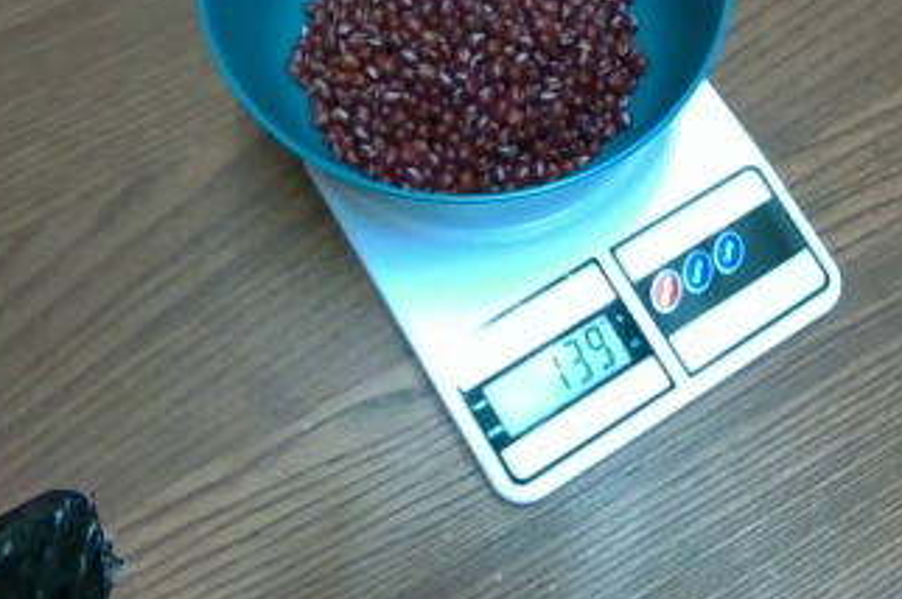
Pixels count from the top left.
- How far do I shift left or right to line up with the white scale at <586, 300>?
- Right 1.3 cm.
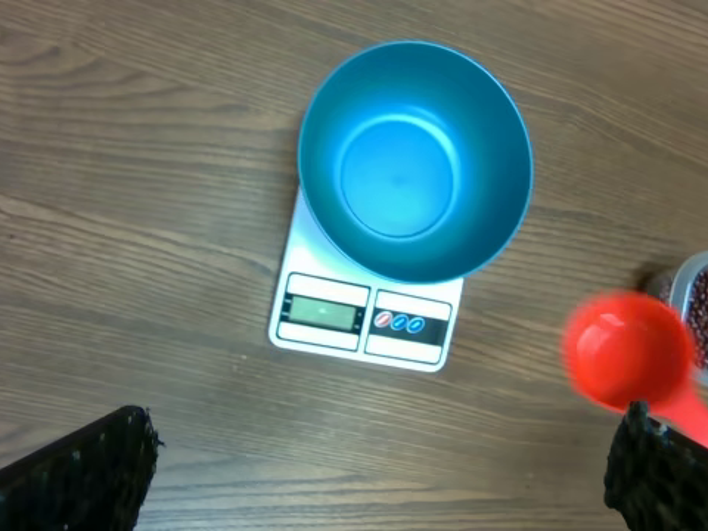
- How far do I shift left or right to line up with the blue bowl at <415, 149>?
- Right 2.0 cm.
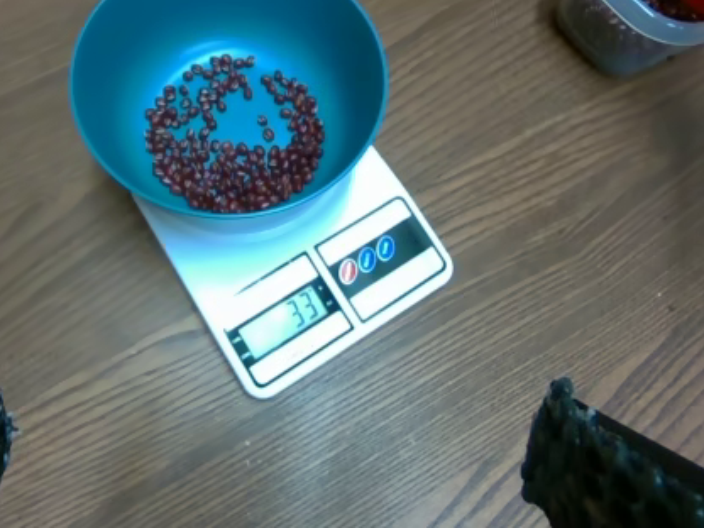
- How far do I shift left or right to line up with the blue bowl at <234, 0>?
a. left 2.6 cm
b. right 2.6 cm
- a.
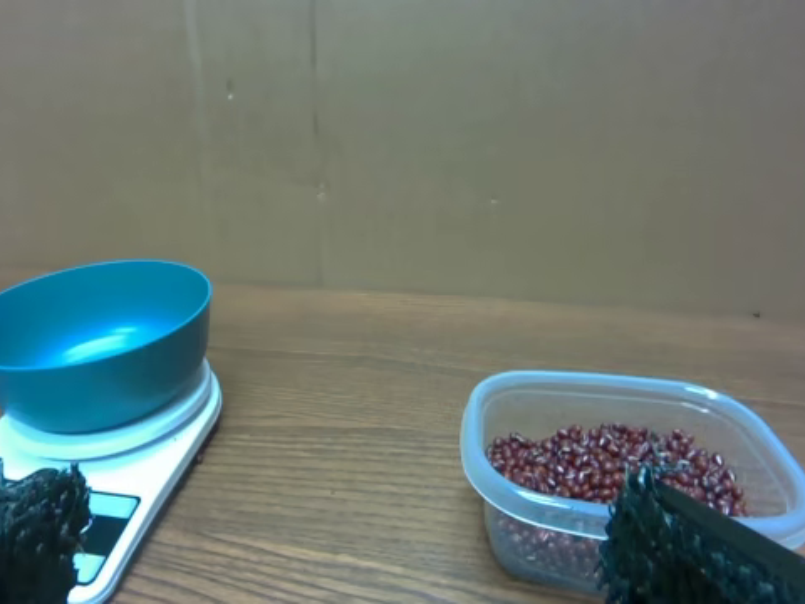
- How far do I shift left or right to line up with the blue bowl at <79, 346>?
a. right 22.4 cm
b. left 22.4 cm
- b.
